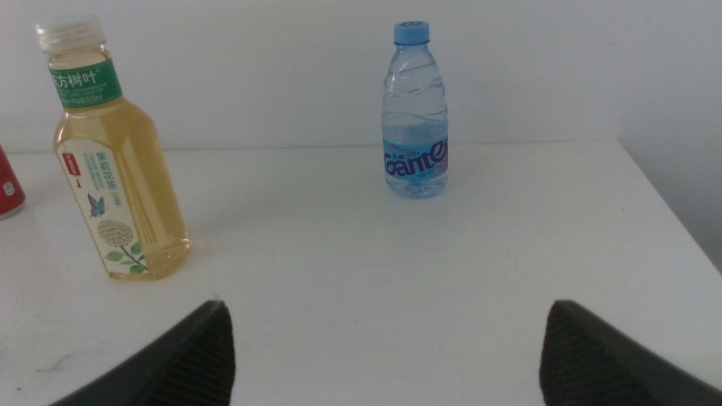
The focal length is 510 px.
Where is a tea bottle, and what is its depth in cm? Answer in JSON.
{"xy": [113, 169], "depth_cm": 36.9}
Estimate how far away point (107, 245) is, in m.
0.40
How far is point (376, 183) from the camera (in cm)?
54.9
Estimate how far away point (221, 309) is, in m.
0.11
